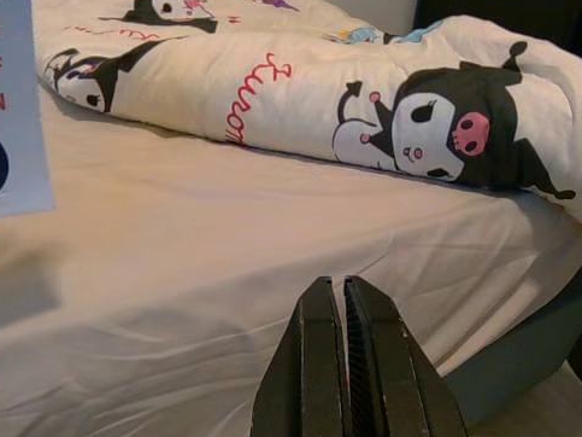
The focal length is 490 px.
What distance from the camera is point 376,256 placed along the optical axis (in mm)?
405

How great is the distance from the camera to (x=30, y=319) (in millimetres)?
284

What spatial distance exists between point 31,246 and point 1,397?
103 mm

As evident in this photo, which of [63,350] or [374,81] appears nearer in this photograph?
[63,350]

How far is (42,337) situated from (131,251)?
3.51 inches

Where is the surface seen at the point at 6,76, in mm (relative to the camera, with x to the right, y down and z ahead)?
(-127, -63, 219)

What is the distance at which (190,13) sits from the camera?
95.7 cm

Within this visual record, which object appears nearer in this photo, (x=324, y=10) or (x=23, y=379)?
(x=23, y=379)

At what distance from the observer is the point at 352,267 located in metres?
0.392

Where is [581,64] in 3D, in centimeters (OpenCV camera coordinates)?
(29.7, -15.7, 49.8)

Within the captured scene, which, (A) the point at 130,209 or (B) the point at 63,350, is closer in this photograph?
(B) the point at 63,350

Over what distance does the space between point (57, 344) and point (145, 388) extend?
6.3 centimetres

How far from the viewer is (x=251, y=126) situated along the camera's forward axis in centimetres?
54.6

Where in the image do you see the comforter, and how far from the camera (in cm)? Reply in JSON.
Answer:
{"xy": [389, 82], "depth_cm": 51.1}

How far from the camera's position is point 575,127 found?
463 millimetres

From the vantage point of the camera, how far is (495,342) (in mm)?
613

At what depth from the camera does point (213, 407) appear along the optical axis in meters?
0.354

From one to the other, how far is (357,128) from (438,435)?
46.4cm
